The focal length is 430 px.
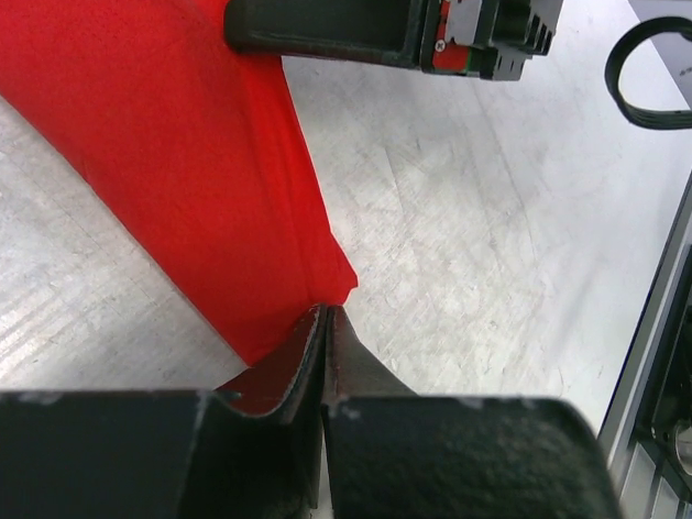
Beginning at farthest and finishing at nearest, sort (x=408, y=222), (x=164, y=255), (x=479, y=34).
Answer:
(x=408, y=222) > (x=164, y=255) > (x=479, y=34)

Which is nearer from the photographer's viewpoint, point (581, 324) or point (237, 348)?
point (237, 348)

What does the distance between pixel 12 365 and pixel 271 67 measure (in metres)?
0.129

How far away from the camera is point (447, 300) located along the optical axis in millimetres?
195

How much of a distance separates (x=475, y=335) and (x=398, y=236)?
5.9 cm

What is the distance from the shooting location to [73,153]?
0.128 meters

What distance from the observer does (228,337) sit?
0.140 meters

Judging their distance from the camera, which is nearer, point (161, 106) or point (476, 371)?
point (161, 106)

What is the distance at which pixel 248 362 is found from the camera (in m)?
0.142

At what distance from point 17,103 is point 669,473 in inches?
14.00

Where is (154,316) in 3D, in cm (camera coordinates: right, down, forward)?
(-5.8, 1.7, 13.1)

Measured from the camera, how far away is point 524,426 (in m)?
0.031

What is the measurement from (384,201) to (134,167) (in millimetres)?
99

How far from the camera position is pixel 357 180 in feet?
0.602

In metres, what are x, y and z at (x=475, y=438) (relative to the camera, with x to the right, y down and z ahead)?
(0.009, 0.013, 0.031)

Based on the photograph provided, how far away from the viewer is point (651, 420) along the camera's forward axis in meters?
0.246

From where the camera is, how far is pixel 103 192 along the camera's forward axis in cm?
13.0
